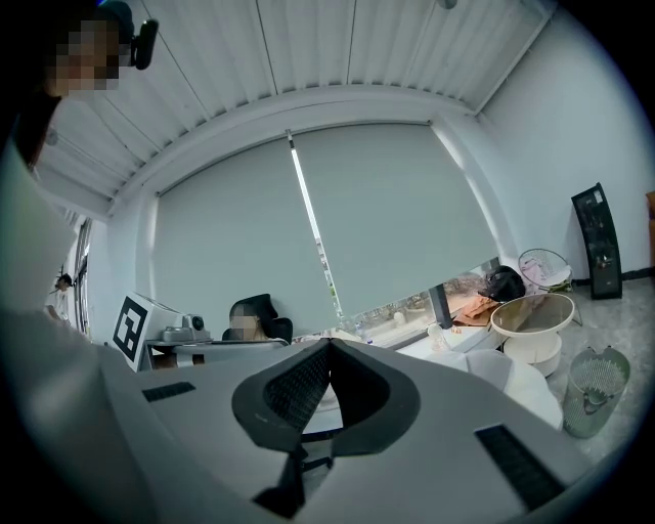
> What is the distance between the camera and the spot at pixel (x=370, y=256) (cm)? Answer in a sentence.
The spot at pixel (x=370, y=256) has a depth from the camera of 109.7 centimetres.
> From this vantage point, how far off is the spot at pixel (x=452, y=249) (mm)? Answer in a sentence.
Seen from the camera, the spot at pixel (x=452, y=249) lies at a depth of 1115 millimetres.
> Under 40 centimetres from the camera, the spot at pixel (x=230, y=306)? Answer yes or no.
No.
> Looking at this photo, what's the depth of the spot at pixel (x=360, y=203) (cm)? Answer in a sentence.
In camera coordinates, the spot at pixel (x=360, y=203) has a depth of 115.8 centimetres.
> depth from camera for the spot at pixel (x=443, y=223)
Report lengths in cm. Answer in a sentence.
The range from the camera to the spot at pixel (x=443, y=223) is 114.8 centimetres.
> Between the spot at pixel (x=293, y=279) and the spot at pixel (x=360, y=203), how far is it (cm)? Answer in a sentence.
Taking depth into account, the spot at pixel (x=360, y=203) and the spot at pixel (x=293, y=279) are 78.3 centimetres apart.
